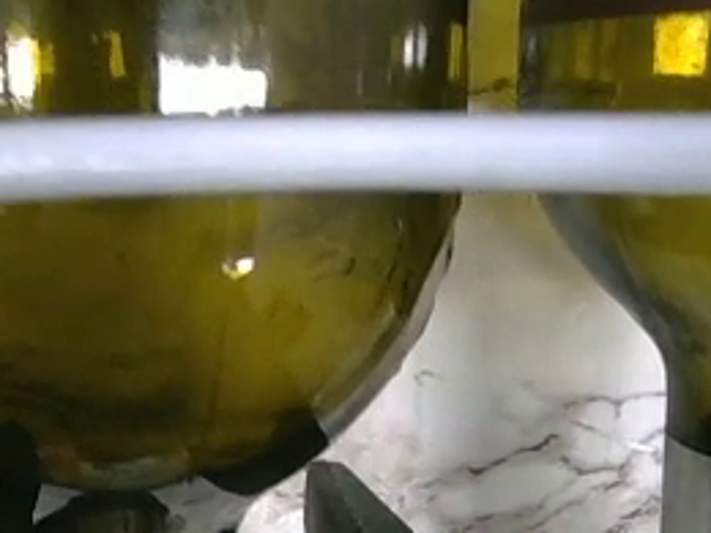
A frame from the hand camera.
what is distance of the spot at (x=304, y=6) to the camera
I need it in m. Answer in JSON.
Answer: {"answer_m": 0.083}
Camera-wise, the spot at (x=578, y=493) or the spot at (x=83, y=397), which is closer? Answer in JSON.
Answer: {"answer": "spot at (x=83, y=397)"}
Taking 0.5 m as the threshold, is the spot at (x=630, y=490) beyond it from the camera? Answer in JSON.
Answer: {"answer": false}
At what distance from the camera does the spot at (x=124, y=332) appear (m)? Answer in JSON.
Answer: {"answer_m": 0.082}
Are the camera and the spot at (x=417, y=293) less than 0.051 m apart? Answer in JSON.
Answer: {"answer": false}
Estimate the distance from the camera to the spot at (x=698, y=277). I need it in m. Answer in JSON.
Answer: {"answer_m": 0.129}
